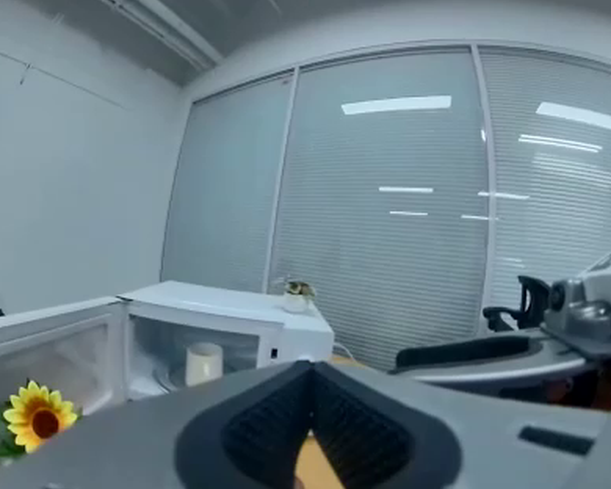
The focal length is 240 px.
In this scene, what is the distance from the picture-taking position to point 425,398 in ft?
0.21

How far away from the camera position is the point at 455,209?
37.42 inches

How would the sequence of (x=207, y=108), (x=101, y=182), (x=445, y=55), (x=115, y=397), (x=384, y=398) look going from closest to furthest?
1. (x=384, y=398)
2. (x=115, y=397)
3. (x=445, y=55)
4. (x=101, y=182)
5. (x=207, y=108)

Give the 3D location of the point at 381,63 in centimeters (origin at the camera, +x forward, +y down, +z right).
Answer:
(116.2, -107.8, 44.3)

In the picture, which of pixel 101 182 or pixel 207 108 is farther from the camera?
pixel 207 108

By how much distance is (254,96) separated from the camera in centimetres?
156.8

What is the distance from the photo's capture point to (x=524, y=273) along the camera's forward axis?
0.78 metres

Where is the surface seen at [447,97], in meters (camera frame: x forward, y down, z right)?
(0.990, -0.760, 0.725)

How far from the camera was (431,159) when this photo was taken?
101.3 cm

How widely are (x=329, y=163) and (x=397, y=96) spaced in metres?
0.53

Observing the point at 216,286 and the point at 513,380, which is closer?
the point at 513,380

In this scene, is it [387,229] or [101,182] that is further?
[101,182]

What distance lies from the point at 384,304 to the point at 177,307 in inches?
35.26

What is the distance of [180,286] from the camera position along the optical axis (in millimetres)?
633

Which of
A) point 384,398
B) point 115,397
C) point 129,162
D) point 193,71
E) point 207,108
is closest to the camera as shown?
point 384,398

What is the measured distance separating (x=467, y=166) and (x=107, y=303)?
1.34 meters

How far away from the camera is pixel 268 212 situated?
1.38 metres

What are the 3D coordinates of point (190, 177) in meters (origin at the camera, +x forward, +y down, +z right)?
(1.759, -0.533, -0.923)

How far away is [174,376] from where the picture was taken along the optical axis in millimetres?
506

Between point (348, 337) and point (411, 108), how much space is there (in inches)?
48.13

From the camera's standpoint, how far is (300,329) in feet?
1.40

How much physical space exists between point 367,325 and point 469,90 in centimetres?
131.7

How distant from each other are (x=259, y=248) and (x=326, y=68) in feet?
4.06
